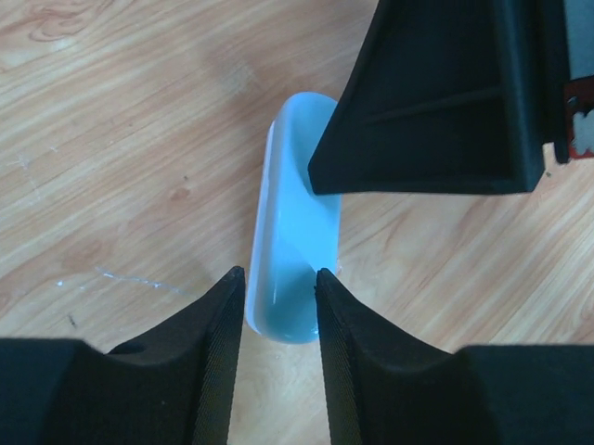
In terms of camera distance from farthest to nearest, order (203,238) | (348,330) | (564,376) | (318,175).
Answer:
1. (203,238)
2. (318,175)
3. (348,330)
4. (564,376)

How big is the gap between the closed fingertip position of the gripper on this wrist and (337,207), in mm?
35

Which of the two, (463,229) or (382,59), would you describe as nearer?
(382,59)

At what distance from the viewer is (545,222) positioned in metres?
0.240

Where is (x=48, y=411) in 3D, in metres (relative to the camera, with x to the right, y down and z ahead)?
(-0.019, 0.015, 0.030)

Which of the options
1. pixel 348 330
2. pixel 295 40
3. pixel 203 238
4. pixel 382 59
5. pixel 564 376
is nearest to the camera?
pixel 564 376

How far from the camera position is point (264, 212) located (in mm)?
161

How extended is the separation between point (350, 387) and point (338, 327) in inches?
1.24

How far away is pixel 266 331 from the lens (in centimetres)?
14.3

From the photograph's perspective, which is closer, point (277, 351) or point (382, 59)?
point (382, 59)

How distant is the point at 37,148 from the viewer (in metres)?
0.171

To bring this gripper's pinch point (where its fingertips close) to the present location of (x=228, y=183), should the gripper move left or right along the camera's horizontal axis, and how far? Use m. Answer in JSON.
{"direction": "left", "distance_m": 0.026}

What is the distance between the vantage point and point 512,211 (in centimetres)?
23.4

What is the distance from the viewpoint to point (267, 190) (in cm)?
16.5

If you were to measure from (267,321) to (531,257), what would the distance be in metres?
0.172

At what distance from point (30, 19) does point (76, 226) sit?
99mm

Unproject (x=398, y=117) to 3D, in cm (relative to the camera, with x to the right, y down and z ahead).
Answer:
(3.0, -3.2, 12.2)

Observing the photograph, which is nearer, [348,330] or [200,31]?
[348,330]

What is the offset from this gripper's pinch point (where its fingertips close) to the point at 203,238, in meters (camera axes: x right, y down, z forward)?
(-0.037, -0.012, 0.036)

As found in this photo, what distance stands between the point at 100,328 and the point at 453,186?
15.0cm

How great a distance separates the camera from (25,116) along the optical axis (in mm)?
172

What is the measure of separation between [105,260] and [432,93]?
0.478 feet

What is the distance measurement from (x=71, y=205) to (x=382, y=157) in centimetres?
13.4

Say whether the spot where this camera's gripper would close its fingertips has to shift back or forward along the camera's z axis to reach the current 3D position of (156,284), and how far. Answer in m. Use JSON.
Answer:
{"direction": "forward", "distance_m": 0.028}

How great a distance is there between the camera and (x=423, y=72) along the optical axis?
11.2 cm

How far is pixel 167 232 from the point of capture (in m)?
0.181

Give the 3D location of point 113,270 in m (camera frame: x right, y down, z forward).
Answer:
(-0.081, 0.021, 0.173)
